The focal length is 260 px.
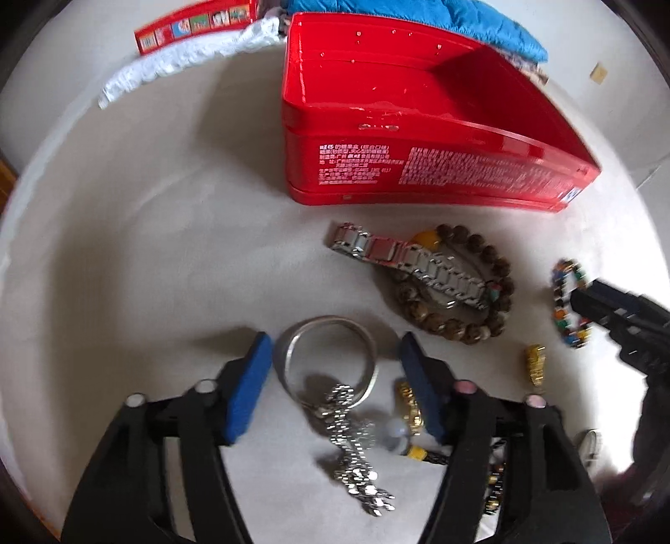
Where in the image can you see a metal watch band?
(414,263)

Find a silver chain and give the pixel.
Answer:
(356, 451)

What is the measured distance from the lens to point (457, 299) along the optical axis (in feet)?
0.424

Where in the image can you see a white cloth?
(176, 58)

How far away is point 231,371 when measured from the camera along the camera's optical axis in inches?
3.23

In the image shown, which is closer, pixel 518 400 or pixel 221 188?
pixel 518 400

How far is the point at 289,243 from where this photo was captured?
0.138m

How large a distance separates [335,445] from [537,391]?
0.427 feet

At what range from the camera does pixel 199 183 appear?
15.0 cm

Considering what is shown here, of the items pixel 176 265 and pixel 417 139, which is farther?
pixel 176 265

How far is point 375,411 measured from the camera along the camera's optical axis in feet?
0.364

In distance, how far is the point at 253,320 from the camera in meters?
0.123

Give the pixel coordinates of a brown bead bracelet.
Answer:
(501, 268)

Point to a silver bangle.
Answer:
(327,356)

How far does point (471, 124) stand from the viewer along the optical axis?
0.310ft

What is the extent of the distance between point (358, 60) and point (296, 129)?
0.239 meters

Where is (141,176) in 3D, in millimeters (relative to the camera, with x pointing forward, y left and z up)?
(152, 157, 80)

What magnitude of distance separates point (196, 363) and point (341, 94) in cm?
24.1

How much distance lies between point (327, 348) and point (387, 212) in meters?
0.086

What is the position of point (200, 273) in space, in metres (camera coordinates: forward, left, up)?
(0.129, 0.075, 0.001)

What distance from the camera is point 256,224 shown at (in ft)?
0.463

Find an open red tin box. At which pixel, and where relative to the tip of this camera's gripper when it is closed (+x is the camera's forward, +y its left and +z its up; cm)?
(401,125), offset (-3.5, -2.8, 10.0)

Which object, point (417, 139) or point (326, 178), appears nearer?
point (417, 139)
